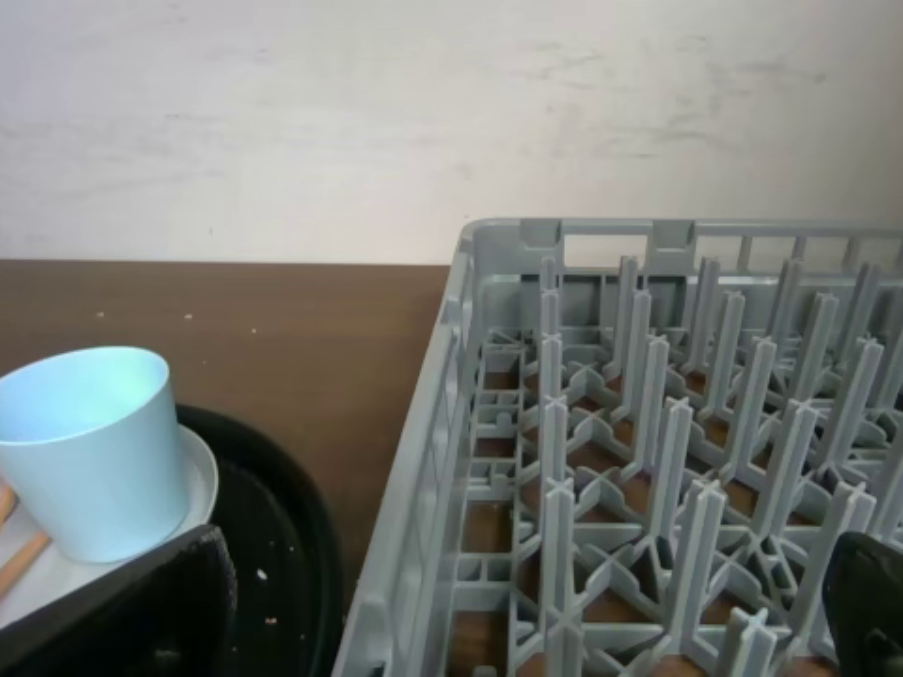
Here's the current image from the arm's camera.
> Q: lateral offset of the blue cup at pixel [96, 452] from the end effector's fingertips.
left by 177 mm
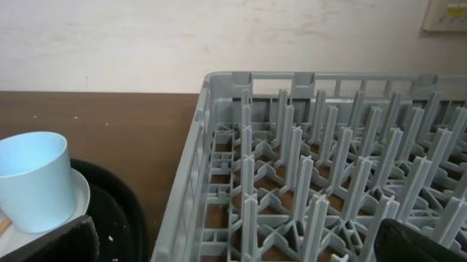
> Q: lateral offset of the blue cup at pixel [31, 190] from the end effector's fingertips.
left by 182 mm
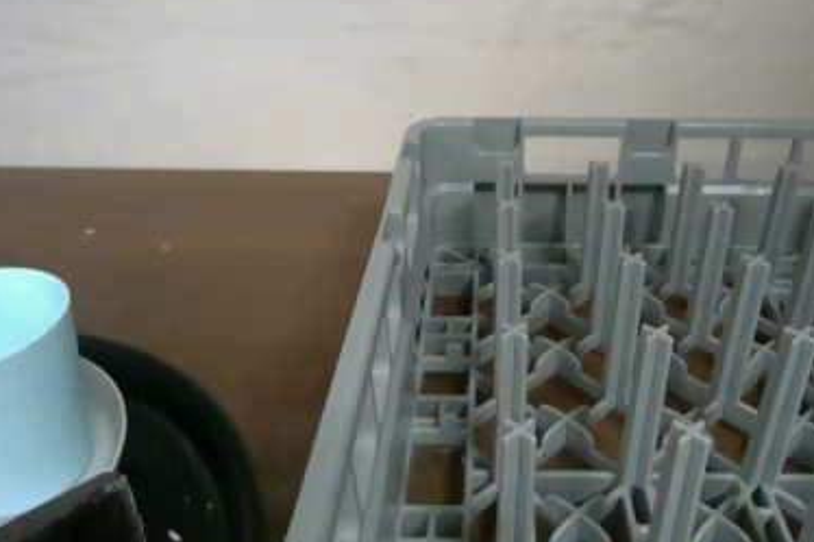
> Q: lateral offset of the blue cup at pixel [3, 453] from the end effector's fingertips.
left by 183 mm
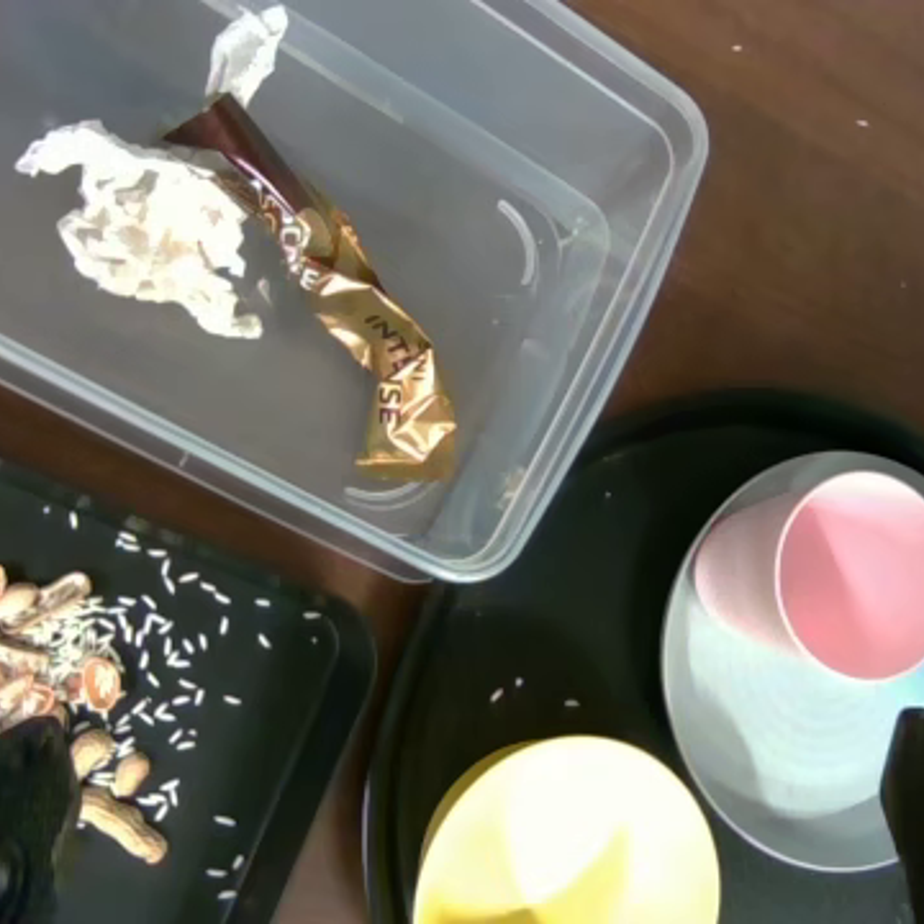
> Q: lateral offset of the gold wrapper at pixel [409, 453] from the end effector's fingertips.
left by 30 mm
